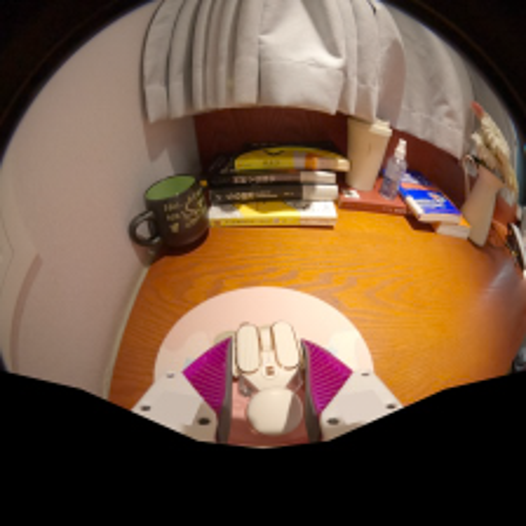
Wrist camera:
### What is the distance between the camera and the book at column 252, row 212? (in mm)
Roughly 328 millimeters.

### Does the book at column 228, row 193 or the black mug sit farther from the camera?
My answer is the book.

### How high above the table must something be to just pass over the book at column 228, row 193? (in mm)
Its top is 52 millimeters up.

